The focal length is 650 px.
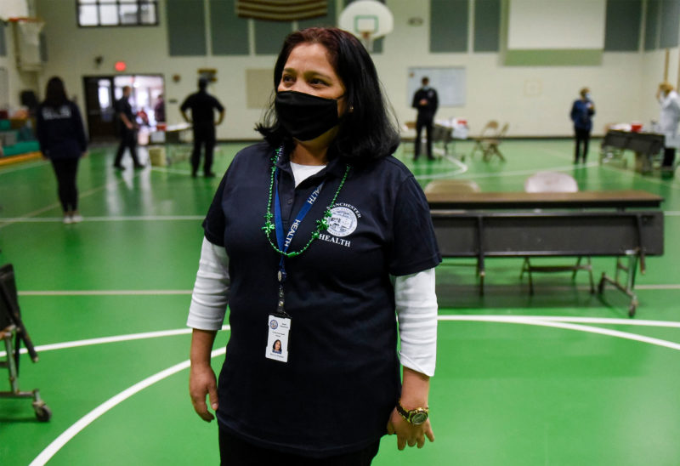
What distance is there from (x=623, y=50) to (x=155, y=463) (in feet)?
77.2

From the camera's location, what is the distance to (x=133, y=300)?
5273 mm

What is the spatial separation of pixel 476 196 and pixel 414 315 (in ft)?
13.8

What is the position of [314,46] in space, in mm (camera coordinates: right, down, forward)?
(-62, -447, 1545)

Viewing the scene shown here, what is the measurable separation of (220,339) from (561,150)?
16.5 m

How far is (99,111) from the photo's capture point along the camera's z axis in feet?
76.2

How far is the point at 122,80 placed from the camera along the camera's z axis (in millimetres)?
22938

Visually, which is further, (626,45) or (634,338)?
(626,45)

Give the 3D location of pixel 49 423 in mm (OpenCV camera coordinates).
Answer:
(-1481, 969, 3291)

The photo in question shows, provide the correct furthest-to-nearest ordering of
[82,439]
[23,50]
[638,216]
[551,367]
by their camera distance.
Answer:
[23,50] > [638,216] > [551,367] > [82,439]

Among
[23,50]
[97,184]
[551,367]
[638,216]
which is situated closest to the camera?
[551,367]

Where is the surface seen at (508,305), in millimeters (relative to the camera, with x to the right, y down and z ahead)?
(1325, 571, 5066)

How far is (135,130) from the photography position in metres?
14.5

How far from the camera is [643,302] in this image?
511cm

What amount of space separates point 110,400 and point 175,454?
0.74 meters

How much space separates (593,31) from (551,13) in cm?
160

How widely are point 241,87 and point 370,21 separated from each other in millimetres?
6583

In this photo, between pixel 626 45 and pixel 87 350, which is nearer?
pixel 87 350

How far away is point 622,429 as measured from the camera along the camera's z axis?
315 cm

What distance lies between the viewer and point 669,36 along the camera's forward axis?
20484 millimetres

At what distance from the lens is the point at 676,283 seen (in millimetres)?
5613

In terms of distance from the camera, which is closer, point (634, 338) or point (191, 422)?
point (191, 422)

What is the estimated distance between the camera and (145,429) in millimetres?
3195
